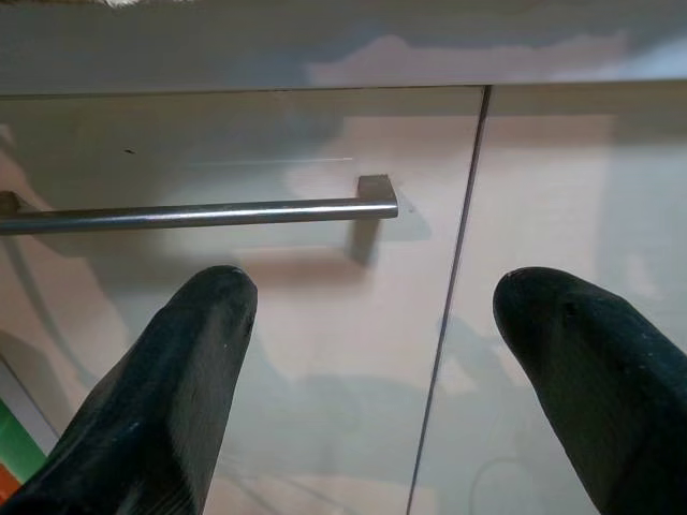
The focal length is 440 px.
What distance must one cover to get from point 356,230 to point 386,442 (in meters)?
0.213

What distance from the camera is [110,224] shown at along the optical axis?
0.574 ft

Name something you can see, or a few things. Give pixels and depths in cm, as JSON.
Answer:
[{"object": "steel bar handle", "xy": [203, 212], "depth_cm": 17.5}]

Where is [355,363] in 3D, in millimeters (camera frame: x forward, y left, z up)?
(294, -9, -76)

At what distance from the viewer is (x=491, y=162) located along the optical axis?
21.2 cm

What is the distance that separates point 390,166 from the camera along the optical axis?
0.687 feet

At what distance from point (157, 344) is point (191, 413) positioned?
0.012 meters

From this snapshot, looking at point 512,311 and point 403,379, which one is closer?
point 512,311

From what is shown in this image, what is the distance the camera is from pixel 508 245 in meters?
0.243

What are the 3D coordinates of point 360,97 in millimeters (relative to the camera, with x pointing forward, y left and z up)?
(185, -8, 65)

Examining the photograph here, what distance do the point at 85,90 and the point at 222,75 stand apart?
0.049 m

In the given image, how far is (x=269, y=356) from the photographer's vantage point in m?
0.285

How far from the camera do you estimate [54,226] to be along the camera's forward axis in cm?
17.5

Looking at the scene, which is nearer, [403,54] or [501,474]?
[403,54]

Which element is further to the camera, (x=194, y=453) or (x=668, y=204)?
(x=668, y=204)

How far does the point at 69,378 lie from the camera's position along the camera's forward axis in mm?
292

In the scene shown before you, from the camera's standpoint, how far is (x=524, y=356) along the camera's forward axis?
9.1 centimetres

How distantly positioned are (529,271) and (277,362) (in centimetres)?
22.3
